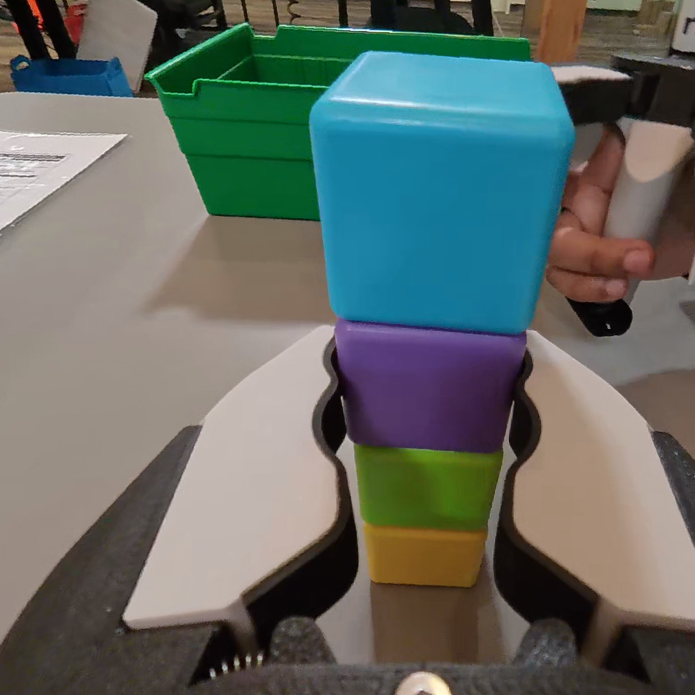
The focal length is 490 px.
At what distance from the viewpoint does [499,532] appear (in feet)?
0.23

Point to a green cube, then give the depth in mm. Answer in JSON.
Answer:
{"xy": [428, 488], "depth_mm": 133}

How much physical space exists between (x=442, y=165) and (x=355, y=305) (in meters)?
0.03

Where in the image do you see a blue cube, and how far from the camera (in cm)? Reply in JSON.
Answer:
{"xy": [442, 192], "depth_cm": 8.2}

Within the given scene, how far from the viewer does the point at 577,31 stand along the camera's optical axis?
2.38m

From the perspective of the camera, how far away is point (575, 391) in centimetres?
9.4

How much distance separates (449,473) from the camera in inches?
5.03

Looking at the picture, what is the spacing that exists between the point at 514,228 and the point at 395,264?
2.3cm

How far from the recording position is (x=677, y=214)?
0.728ft

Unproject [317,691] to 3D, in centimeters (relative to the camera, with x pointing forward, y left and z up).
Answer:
(5.0, 0.3, -3.6)

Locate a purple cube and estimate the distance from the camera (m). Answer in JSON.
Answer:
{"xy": [428, 388], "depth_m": 0.110}

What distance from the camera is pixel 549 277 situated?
9.43 inches

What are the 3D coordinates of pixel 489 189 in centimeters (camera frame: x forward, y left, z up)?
(8.0, -2.4, 2.6)

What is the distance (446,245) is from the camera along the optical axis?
0.09 meters

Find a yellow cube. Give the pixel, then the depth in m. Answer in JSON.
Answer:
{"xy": [423, 554], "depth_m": 0.157}

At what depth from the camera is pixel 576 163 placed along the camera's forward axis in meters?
0.20

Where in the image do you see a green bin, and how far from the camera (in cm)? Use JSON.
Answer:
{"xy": [239, 143], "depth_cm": 38.0}

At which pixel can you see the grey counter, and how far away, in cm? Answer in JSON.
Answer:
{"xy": [103, 357], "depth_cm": 30.4}
